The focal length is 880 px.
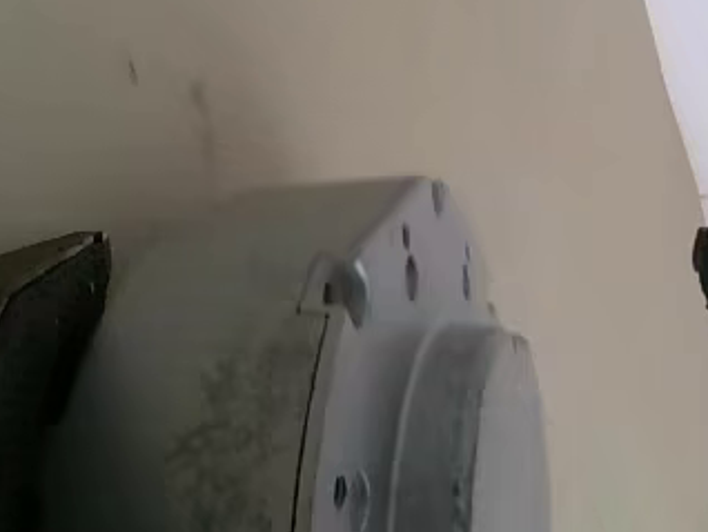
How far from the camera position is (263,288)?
0.087m

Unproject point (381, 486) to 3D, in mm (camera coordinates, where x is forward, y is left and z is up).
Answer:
(83, -3, -20)

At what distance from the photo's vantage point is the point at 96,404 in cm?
8.1

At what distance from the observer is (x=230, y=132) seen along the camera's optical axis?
0.133 metres

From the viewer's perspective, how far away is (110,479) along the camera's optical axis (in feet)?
0.255

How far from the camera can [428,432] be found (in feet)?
0.287

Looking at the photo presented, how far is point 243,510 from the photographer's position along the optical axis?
0.240 feet

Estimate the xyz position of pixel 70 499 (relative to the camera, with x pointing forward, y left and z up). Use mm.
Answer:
(79, 25, -21)

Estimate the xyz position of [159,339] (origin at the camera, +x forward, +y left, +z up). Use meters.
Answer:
(0.084, 0.019, -0.007)

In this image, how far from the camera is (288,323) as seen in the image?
0.082m

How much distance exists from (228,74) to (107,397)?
6.9 centimetres

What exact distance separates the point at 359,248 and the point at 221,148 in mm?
48

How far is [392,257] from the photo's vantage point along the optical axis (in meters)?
0.097

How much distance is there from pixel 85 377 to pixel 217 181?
51 mm

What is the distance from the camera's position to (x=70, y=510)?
78 millimetres
